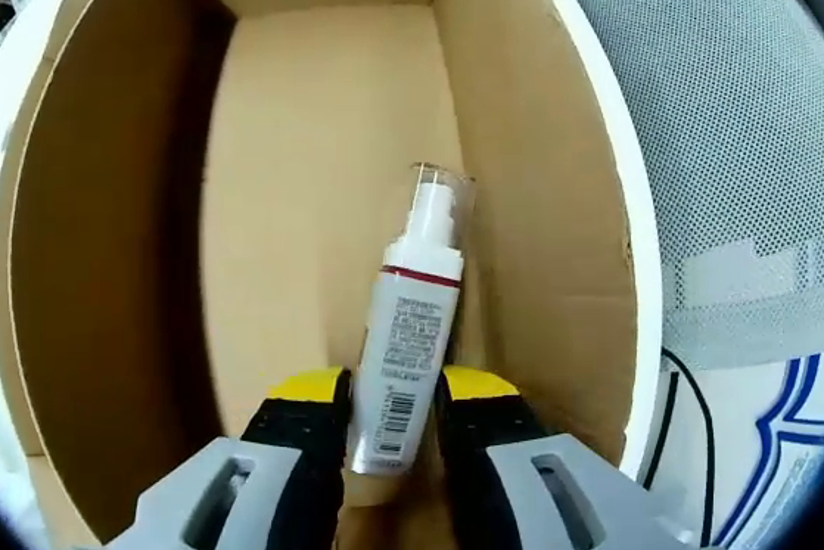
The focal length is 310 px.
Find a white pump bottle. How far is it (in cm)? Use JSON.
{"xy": [406, 353], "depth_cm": 9.7}
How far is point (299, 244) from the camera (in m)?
0.129
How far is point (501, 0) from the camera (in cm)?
8.1
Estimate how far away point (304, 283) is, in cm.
12.7
